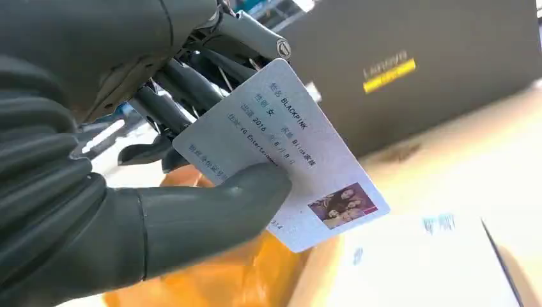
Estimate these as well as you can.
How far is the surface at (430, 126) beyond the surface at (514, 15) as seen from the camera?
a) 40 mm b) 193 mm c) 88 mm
c)

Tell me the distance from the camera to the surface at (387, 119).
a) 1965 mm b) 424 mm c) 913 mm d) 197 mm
b)

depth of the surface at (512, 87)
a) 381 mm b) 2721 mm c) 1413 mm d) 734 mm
a)

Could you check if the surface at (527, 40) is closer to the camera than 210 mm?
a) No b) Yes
a)

